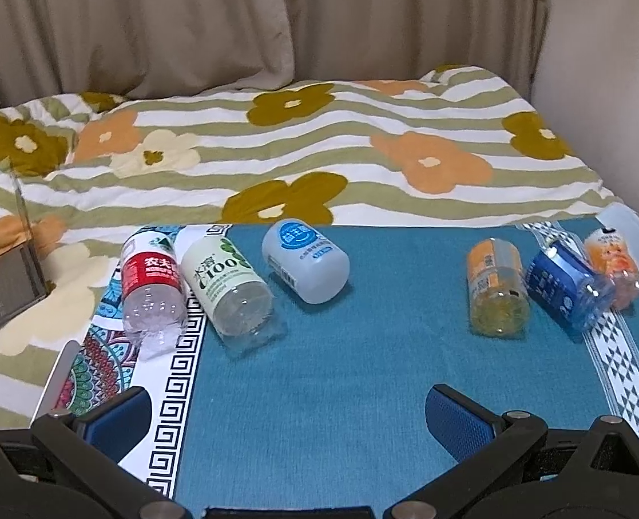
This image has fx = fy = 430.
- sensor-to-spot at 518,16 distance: 1214 millimetres
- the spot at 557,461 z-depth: 84 millimetres
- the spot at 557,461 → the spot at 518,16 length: 1593 millimetres
